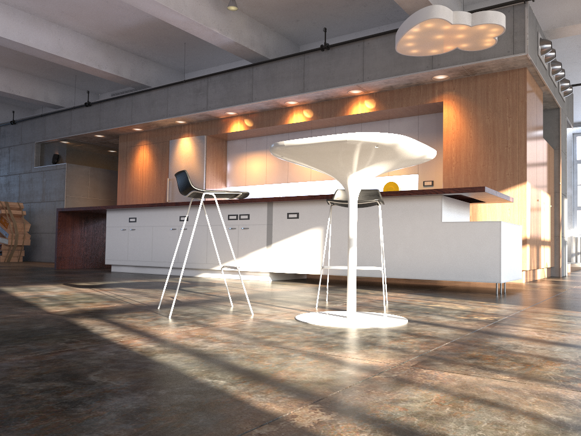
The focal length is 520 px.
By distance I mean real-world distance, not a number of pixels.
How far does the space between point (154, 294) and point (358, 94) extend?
4.86m

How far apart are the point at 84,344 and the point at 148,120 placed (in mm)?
8394

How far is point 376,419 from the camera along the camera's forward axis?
3.85 feet

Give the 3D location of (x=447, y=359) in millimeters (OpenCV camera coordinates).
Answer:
(564, 507, 1833)

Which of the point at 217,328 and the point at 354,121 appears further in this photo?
the point at 354,121

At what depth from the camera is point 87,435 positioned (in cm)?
107

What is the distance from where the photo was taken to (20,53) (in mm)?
10035

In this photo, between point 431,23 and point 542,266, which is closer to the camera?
point 431,23

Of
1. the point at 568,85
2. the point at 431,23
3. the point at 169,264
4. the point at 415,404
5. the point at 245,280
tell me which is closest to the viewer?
the point at 415,404

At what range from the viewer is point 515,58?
20.3ft

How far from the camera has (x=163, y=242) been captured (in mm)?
7073

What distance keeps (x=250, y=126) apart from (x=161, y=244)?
9.76 feet

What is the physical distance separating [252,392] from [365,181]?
5.61 feet

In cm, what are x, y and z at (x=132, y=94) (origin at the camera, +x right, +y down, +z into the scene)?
(-301, -236, 1006)

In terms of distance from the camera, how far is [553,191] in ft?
26.8

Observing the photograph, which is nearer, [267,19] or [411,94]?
[411,94]

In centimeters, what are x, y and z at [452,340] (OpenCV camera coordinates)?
(71, 53, 223)

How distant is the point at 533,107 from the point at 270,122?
4.10 m

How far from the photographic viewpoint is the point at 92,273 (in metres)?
7.13

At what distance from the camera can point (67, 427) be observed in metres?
1.12

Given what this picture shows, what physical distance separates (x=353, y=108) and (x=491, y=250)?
395 centimetres

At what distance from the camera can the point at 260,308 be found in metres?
3.34

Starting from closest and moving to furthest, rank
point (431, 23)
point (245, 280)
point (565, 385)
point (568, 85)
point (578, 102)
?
point (565, 385), point (431, 23), point (245, 280), point (568, 85), point (578, 102)
